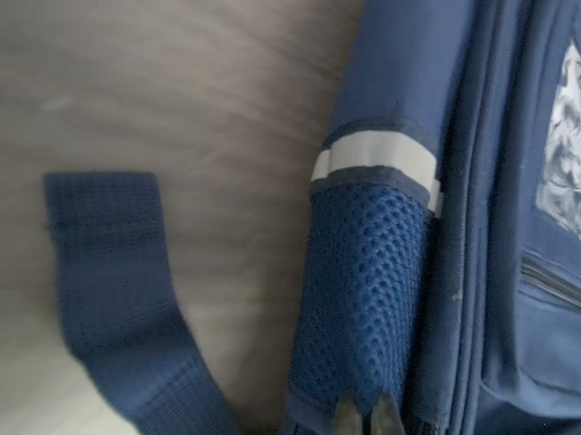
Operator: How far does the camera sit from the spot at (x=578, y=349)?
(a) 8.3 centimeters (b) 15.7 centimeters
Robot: b
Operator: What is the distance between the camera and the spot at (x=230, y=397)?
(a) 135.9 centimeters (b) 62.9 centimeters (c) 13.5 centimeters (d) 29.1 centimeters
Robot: c
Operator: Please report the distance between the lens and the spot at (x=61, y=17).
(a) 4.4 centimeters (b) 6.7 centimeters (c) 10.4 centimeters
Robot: c
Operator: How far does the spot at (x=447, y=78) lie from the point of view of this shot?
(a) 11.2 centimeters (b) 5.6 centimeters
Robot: a
